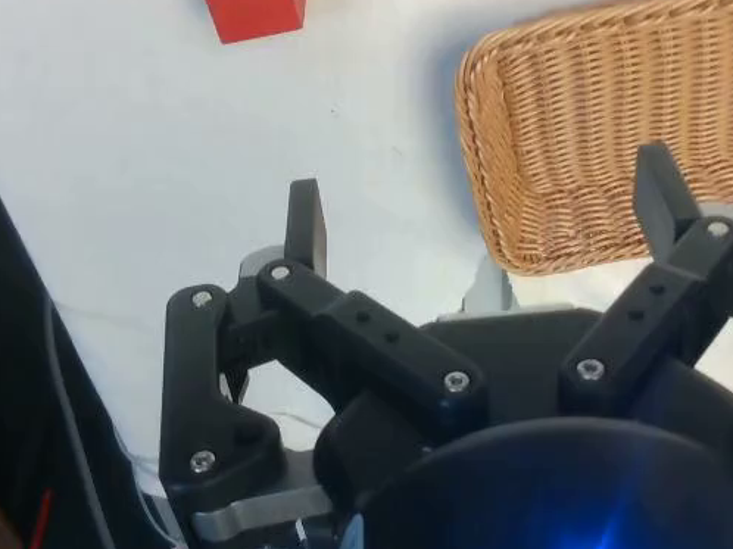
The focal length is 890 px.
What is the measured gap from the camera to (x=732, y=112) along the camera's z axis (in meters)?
0.608

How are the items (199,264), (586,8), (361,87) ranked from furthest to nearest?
(199,264), (361,87), (586,8)

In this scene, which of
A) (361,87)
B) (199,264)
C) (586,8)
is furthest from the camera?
(199,264)

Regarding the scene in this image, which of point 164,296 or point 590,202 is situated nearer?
point 590,202

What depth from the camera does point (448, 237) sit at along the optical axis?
704 millimetres

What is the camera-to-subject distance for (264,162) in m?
0.655

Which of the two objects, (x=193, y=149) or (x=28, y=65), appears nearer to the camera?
(x=28, y=65)

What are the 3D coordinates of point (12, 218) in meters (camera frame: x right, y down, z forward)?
(-0.273, -0.043, 0.697)

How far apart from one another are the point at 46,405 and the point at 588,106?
894 mm

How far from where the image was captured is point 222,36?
0.532 meters

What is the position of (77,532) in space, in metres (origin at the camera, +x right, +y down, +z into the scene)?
(-0.370, 0.330, 1.144)

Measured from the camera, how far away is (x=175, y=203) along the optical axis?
2.241 feet

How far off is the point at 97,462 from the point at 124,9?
68.1 cm

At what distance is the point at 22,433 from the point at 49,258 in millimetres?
567

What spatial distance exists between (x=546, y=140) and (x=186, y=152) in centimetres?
25.6

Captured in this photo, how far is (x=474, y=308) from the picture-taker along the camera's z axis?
0.752m

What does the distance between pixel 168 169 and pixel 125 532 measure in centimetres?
60.4

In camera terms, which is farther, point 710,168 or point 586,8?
point 710,168

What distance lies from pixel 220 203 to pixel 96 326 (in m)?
0.187

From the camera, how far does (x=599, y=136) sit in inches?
24.36

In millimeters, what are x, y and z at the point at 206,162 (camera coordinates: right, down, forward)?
(-116, -81, 656)

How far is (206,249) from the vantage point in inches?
28.23

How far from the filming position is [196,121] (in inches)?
24.80
